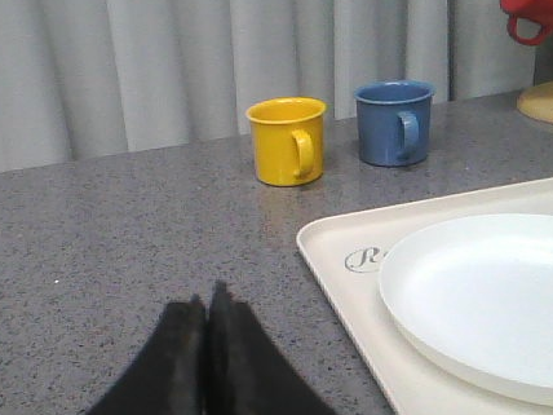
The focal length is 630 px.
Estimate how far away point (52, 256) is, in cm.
54.3
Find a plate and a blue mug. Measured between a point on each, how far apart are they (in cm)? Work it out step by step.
Plate: pixel (509, 299), depth: about 40.8 cm
Blue mug: pixel (392, 107), depth: about 60.6 cm
Offset across the image: about 15.3 cm
Depth offset = 60.6 - 40.8 = 19.8 cm
Straight-line distance = sqrt(offset across the image^2 + depth offset^2) = sqrt(15.3^2 + 19.8^2) = 25.0 cm
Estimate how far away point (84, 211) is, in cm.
62.5
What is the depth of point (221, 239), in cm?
53.5
